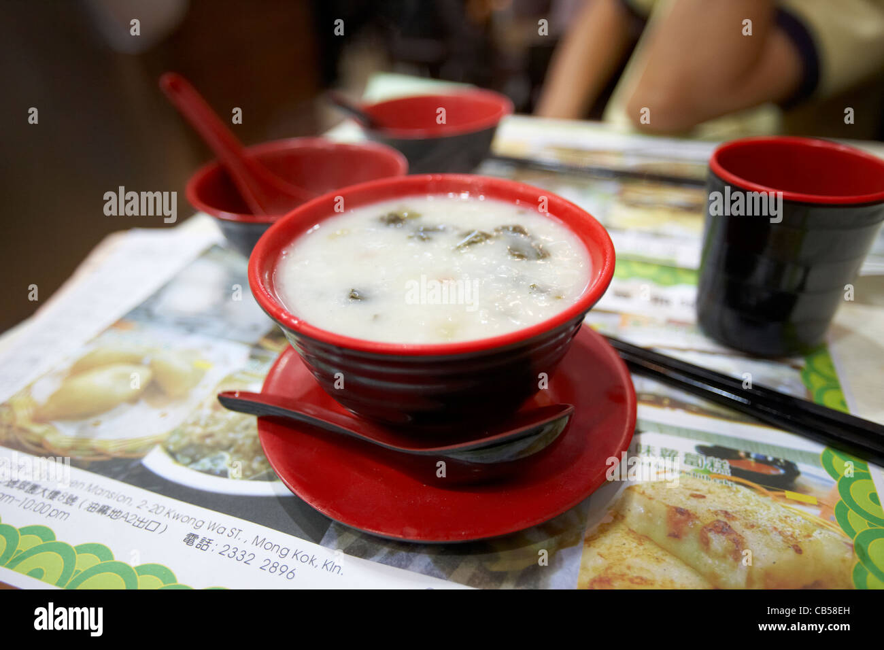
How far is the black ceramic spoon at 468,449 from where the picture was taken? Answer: 0.220 m
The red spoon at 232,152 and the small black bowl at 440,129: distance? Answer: 0.177 m
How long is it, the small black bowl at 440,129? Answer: 0.103 m
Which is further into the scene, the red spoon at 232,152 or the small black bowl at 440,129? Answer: The small black bowl
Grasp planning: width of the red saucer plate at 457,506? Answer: 0.126 m
